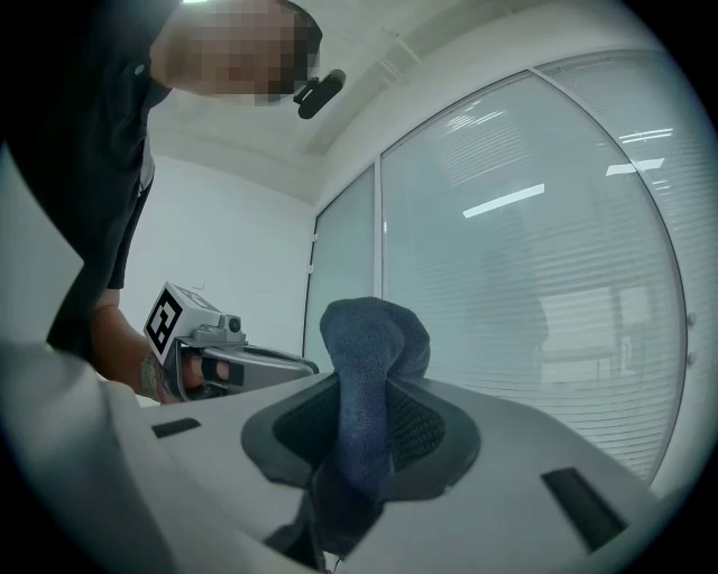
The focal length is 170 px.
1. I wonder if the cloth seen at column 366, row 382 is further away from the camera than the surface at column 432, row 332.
no
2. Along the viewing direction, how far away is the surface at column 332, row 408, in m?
0.083
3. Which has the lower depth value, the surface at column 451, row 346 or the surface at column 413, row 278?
surface at column 451, row 346
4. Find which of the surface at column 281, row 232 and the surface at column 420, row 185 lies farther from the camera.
surface at column 281, row 232
